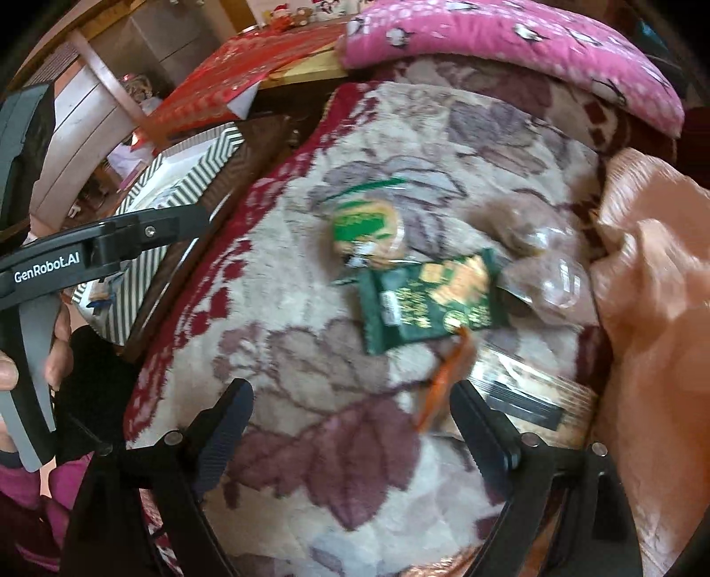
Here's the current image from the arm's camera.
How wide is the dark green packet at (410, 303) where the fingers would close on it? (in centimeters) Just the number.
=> 4.8
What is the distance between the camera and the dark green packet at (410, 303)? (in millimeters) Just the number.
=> 166
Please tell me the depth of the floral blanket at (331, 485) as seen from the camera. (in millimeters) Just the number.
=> 147
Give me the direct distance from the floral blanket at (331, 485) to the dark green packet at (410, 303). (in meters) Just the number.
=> 0.128
